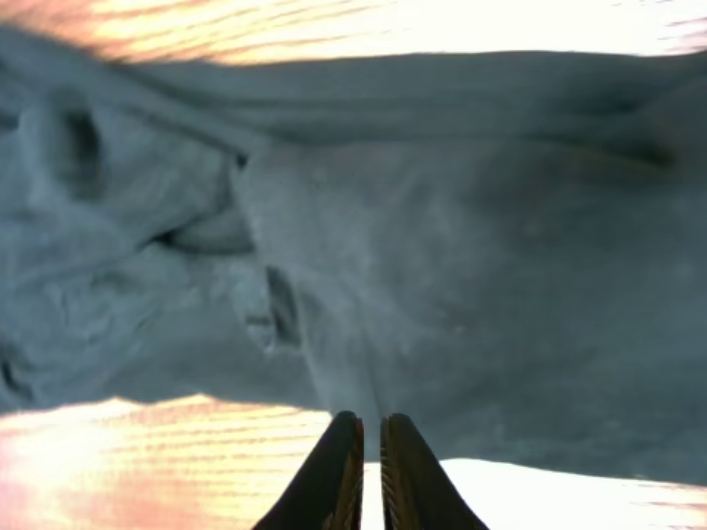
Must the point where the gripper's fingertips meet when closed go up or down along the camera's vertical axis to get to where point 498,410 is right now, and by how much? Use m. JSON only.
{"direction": "down", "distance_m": 0.026}

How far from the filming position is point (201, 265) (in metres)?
0.215

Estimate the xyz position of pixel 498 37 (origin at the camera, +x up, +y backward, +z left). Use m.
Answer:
(0.080, -0.164, -0.051)

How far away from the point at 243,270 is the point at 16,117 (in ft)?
0.428

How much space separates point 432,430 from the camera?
207 mm

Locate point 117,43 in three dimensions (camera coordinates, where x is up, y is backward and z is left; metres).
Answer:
(0.100, -0.217, 0.106)

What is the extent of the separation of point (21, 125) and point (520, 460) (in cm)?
25.9

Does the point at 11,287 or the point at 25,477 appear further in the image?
the point at 25,477

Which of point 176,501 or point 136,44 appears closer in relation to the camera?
point 136,44

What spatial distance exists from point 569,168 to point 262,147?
0.382 feet

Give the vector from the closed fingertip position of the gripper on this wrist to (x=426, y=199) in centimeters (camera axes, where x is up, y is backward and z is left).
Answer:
(5.9, -8.6, -2.5)

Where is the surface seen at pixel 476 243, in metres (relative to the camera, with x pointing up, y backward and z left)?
(0.008, -0.180, -0.047)

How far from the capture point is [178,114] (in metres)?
0.198

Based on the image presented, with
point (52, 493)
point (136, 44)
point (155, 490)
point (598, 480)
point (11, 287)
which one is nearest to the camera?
point (598, 480)

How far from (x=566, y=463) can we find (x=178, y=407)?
19.2 centimetres

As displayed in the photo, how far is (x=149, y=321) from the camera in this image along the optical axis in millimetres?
233

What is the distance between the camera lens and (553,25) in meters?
0.157

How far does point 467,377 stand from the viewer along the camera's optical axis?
7.71 inches

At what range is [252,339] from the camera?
22.0 cm

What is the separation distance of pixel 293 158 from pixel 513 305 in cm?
10.4

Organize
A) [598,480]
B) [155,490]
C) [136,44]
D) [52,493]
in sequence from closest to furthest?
1. [598,480]
2. [136,44]
3. [155,490]
4. [52,493]

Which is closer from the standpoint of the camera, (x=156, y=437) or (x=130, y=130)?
(x=130, y=130)

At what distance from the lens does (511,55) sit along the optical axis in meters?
0.164

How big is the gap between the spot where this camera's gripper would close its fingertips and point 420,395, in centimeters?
11.4

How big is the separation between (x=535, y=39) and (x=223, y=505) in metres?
0.270

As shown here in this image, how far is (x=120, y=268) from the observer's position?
0.756 ft

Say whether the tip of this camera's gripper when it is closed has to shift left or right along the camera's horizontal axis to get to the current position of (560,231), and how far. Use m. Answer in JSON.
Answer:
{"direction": "right", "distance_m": 0.072}
